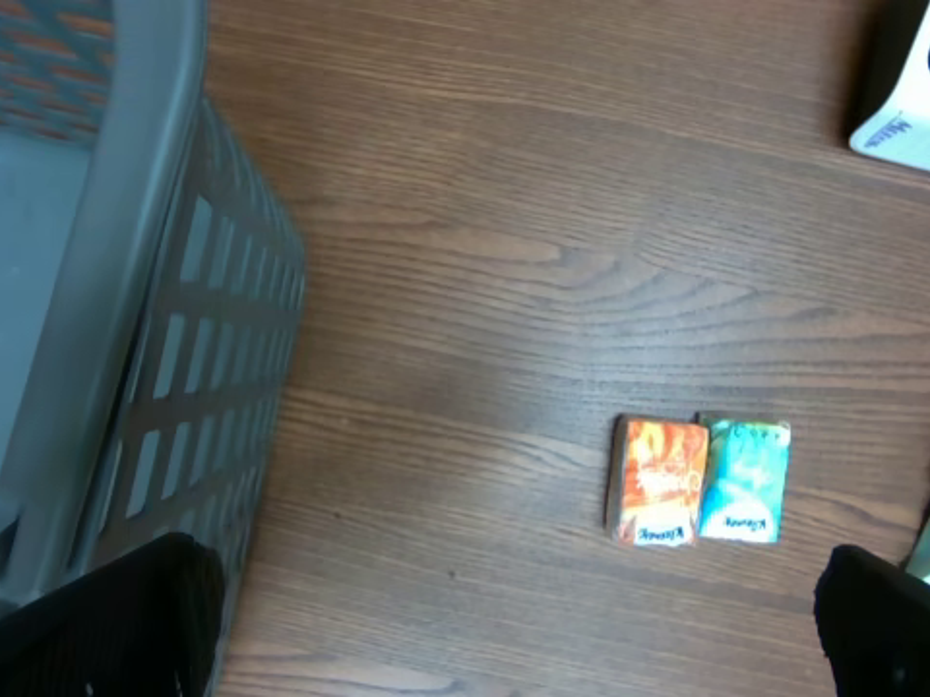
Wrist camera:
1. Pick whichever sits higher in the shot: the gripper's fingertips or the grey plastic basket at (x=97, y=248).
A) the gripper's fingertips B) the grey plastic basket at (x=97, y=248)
B)
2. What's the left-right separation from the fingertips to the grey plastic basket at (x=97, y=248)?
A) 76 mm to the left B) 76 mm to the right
A)
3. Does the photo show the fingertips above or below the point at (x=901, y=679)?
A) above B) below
A)
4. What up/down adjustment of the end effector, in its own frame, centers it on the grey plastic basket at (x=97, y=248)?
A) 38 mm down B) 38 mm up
B)
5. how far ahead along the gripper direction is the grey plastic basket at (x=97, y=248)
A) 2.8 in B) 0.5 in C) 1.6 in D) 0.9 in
C)
